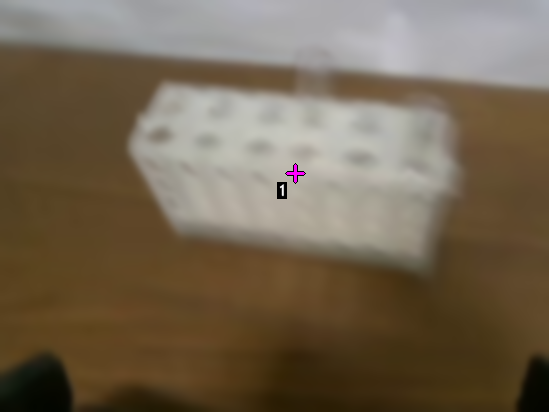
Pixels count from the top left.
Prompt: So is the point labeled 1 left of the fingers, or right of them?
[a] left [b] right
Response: a

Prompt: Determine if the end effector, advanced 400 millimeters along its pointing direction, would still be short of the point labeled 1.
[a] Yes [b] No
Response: b

